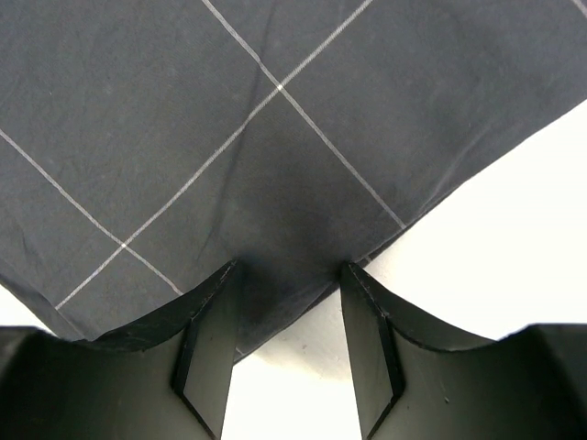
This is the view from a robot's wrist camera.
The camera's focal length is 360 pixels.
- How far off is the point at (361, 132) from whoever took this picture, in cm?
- Its depth is about 12.7 centimeters.
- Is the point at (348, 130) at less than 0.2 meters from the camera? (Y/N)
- Y
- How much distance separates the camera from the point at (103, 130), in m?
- The point at (103, 130) sits about 0.131 meters away.
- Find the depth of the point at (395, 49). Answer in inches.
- About 4.7 inches.
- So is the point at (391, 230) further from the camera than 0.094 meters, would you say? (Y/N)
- Y
